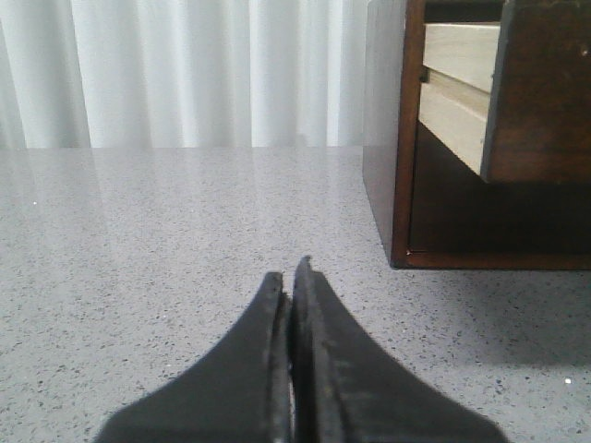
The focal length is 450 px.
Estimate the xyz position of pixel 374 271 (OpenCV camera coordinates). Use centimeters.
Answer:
(5.9, 5.4, 34.5)

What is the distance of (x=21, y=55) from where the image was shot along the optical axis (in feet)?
2.344

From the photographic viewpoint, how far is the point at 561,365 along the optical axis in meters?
0.245

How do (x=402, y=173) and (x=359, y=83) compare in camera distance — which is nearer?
(x=402, y=173)

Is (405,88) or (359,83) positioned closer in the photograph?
(405,88)

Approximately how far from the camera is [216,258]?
14.62 inches

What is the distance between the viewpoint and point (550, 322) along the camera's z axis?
28.0 centimetres

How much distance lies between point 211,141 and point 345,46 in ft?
0.883

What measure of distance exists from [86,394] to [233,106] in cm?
57.4

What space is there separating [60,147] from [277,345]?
0.803m

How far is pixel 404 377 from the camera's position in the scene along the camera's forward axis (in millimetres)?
66

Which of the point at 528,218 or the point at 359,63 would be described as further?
the point at 359,63

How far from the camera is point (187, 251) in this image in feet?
1.266

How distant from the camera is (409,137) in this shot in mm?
315

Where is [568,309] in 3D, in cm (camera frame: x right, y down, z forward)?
(17.5, 7.0, 29.3)

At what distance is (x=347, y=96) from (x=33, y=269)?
20.59 inches

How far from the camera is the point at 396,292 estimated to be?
31.7 cm

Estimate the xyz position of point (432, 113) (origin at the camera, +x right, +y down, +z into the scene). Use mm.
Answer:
(84, -54, 280)

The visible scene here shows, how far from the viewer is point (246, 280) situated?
337 millimetres

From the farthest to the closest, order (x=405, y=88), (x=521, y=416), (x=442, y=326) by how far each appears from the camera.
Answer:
1. (x=405, y=88)
2. (x=442, y=326)
3. (x=521, y=416)

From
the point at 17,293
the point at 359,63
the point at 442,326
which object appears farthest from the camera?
the point at 359,63

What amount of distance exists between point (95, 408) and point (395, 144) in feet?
0.801

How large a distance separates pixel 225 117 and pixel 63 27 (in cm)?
27.7
